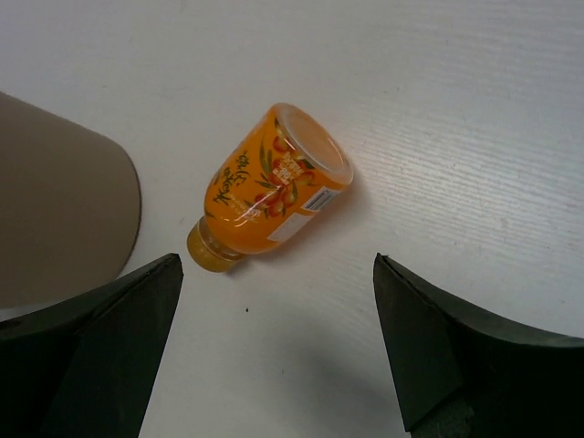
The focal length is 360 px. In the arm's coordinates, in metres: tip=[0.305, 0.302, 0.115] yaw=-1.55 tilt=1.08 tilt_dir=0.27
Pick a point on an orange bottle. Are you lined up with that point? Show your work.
Orange bottle: at (269, 187)
Spot straight below the gripper: (345, 268)
Error right in the image ~ -0.021 m
Error up in the image ~ 0.041 m
Image right, in the arm's axes = (cos(yaw), sin(yaw)) = (cos(-1.55), sin(-1.55)) = (0.021, -1.000)
Image up, in the arm's axes = (-sin(yaw), cos(yaw)) = (1.000, 0.021)
Move = error right * image right + error up * image up = -0.021 * (0.021, -1.000) + 0.041 * (1.000, 0.021) = (0.041, 0.022) m
Goal = tip + move = (0.305, 0.302) + (0.041, 0.022) = (0.346, 0.324) m
Distance to move = sqrt(0.041**2 + 0.022**2) = 0.047 m
Lined up (within 0.02 m)? 0.047 >= 0.02, so no
